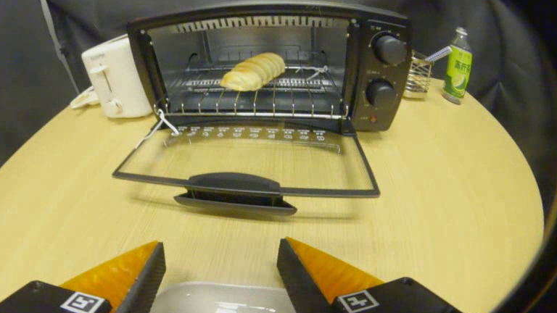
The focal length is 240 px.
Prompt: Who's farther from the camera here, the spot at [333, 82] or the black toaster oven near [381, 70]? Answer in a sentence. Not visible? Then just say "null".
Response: The spot at [333, 82] sits farther back.

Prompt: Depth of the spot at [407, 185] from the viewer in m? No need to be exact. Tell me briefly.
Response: 0.24 m, roughly.

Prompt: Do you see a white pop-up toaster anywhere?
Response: yes

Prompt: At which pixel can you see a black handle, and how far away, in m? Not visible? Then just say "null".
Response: [235, 186], 0.19 m

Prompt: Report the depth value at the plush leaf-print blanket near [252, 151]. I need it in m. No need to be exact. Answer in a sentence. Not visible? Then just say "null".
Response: null

